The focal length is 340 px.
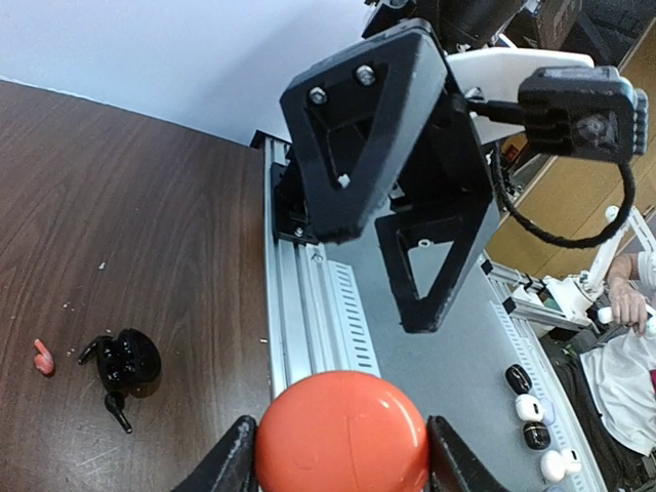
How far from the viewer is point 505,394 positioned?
455 mm

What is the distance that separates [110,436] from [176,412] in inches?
2.35

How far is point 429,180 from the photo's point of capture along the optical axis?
168 mm

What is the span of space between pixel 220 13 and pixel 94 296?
0.512 meters

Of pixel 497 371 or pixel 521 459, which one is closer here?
pixel 521 459

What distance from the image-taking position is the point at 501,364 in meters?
0.506

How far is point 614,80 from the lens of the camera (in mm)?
83

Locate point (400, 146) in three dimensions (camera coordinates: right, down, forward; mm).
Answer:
(18, -31, 93)

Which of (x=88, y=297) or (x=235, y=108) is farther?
(x=235, y=108)

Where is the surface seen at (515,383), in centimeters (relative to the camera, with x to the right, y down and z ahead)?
(27.8, 19.9, 46.4)

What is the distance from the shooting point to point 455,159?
14.6 cm

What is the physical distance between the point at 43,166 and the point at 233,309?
0.324m

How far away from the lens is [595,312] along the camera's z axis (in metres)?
0.760

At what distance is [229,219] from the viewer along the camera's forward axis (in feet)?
1.437

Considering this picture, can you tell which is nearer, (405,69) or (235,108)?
(405,69)

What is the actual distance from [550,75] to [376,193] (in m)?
0.090

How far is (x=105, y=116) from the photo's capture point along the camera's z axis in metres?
0.464

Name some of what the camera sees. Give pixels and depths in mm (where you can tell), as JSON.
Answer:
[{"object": "red-orange earbud", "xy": [42, 358]}, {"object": "black earbud", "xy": [117, 408], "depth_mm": 206}, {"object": "black round case", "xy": [130, 359], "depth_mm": 225}]
